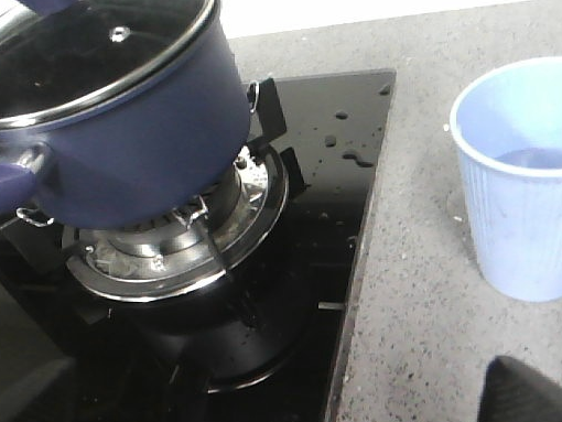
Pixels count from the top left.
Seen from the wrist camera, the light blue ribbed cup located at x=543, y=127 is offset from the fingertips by 13 cm right.
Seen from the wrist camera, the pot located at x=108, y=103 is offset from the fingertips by 9 cm left.
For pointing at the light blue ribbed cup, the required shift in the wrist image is up.
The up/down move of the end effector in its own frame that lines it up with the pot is 5 cm up.
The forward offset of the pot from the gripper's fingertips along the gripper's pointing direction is 18 cm.
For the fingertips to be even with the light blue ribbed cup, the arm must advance 19 cm.
